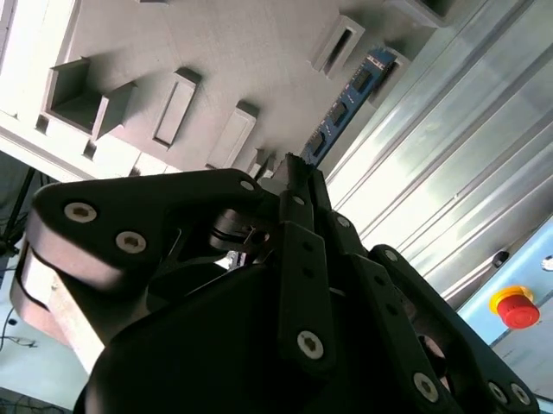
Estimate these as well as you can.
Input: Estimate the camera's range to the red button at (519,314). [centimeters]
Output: 28.4 cm
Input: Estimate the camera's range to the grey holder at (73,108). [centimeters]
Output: 23.4 cm
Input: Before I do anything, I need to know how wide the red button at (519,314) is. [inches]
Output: 1.1 in
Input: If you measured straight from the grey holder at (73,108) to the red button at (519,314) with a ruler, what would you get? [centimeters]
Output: 38.2 cm
